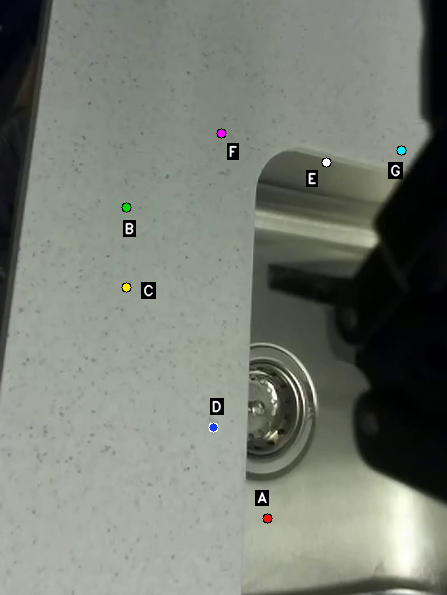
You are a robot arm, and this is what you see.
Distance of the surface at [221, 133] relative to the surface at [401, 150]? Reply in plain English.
It comes to 165 mm.
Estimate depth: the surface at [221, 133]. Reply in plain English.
Roughly 404 mm.
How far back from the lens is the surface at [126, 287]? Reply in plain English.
It's 364 mm away.
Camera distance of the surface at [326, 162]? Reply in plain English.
The depth is 459 mm.
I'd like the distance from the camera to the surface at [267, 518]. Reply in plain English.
About 575 mm from the camera.
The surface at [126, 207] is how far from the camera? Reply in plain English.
It's 368 mm away.
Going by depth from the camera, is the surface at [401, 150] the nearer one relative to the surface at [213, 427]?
No
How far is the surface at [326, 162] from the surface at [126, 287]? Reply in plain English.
~194 mm
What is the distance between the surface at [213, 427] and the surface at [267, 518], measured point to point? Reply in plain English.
That's roughly 231 mm.
